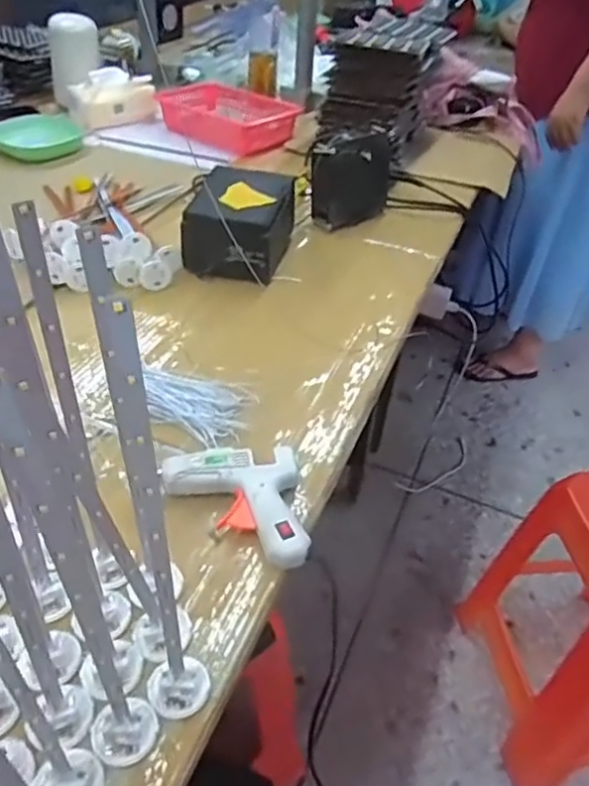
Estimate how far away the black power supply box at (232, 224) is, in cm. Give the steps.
Endpoints: (237, 168), (237, 280)
Real size ≈ 14.7 cm
Size in the image = 280 − 168 = 112 px
Focal length ≈ 630 px
Distance = focal length × real size / size in the image = 630 × 14.7 / 112 = 82.7 cm
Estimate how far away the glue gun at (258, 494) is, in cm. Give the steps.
Endpoints: (161, 479), (299, 479)
Real size ≈ 11.1 cm
Size in the image = 299 − 161 = 138 px
Distance = focal length × real size / size in the image = 630 × 11.1 / 138 = 50.7 cm
